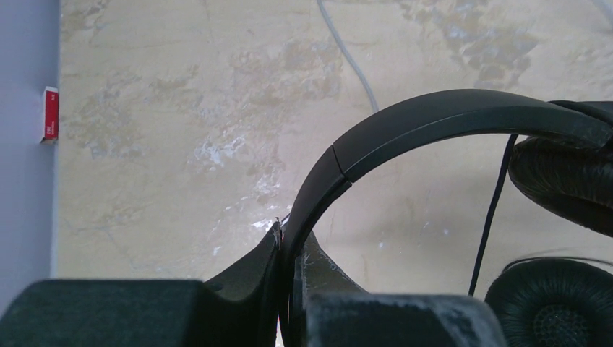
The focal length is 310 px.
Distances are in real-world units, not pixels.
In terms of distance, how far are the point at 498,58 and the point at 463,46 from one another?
0.138ft

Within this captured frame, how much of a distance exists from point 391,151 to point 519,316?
126 mm

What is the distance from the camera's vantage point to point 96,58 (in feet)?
1.407

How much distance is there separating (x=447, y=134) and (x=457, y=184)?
289mm

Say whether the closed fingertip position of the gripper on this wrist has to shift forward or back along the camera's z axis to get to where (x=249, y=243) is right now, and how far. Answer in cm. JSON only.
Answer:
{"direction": "forward", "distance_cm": 21.6}

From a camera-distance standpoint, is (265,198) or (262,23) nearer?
(265,198)

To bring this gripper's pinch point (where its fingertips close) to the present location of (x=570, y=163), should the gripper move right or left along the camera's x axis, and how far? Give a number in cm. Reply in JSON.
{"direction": "right", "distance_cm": 9.3}

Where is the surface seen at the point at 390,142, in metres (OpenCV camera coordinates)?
(0.021, -0.009, 0.083)

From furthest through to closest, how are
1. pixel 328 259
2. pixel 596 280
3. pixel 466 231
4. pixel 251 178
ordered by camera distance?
pixel 251 178 > pixel 466 231 > pixel 596 280 > pixel 328 259

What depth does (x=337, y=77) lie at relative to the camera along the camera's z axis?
379 millimetres

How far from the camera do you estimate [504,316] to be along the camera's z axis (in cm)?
15.1

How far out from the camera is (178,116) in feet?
1.313

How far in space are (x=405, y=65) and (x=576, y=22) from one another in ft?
0.638

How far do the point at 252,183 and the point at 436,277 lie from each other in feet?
0.762

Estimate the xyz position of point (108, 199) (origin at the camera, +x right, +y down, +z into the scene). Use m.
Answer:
(-0.261, 0.029, 0.396)

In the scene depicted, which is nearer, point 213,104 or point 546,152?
point 546,152

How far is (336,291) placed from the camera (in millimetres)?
77

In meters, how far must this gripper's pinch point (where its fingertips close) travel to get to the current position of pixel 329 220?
0.211

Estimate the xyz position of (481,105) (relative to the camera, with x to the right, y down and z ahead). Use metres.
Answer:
(0.047, -0.019, 0.084)

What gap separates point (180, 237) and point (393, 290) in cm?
25.7

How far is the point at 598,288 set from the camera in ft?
0.453

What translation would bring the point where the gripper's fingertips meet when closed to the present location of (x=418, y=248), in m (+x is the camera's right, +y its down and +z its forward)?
(0.125, 0.054, 0.191)

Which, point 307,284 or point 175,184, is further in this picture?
point 175,184

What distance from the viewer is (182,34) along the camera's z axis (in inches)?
16.40

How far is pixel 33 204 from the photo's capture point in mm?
416

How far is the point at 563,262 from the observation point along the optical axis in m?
0.150

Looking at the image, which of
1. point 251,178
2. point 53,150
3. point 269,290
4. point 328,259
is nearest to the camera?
point 269,290
